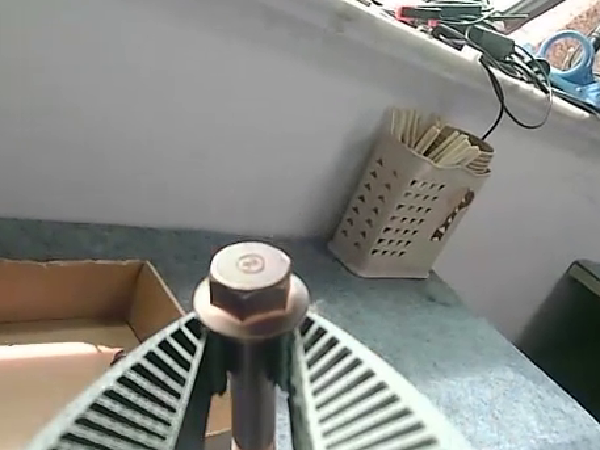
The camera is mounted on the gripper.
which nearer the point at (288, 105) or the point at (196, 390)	The point at (196, 390)
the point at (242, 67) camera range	538mm
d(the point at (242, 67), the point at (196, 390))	468mm
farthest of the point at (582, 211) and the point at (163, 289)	The point at (582, 211)
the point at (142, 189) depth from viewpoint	552mm
